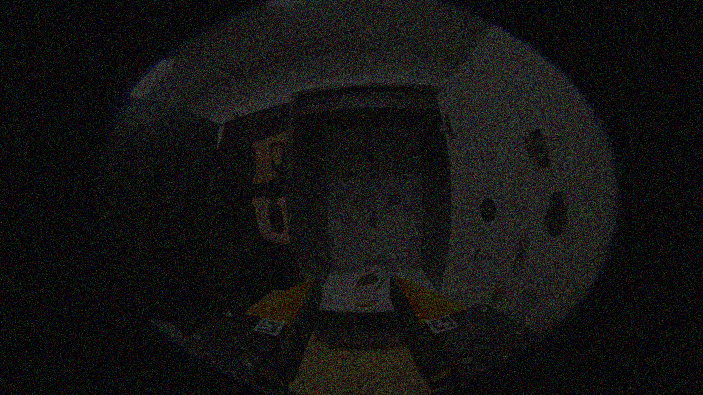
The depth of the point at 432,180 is 0.507 m.
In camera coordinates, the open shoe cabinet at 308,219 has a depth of 0.460 m.
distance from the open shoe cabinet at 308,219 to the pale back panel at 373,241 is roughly 0.303 m
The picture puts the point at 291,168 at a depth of 0.362 m.
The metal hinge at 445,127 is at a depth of 0.306 m.
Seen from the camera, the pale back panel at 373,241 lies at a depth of 0.665 m.
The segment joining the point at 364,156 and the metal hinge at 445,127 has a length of 0.392 m.
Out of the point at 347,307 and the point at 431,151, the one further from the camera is the point at 431,151.
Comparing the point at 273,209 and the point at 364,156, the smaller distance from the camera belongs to the point at 364,156.
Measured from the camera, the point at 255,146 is 0.924 m away.
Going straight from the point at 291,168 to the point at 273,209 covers 0.655 m.
